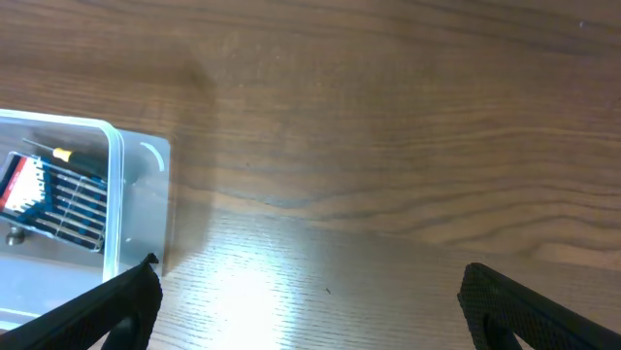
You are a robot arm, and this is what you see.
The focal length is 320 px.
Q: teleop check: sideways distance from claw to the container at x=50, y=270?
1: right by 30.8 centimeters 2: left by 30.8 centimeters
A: 2
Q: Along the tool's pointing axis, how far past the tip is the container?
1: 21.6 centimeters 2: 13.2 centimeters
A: 1
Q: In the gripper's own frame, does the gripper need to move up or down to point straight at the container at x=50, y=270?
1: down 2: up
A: 1
